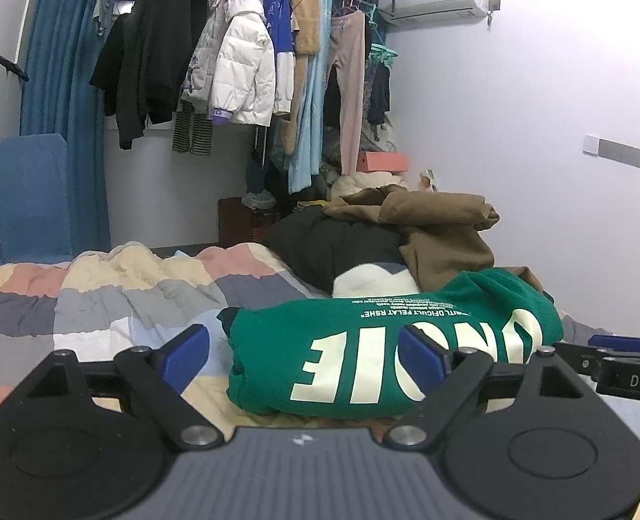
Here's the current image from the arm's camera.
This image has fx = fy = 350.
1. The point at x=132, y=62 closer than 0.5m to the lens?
No
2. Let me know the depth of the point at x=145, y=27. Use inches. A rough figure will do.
It's about 43in away.
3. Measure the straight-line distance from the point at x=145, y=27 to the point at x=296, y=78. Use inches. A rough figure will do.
Around 31in.
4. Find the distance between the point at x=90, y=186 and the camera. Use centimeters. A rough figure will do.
186cm.
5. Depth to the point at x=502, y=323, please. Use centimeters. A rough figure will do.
46cm, roughly.
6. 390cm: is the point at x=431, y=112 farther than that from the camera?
No
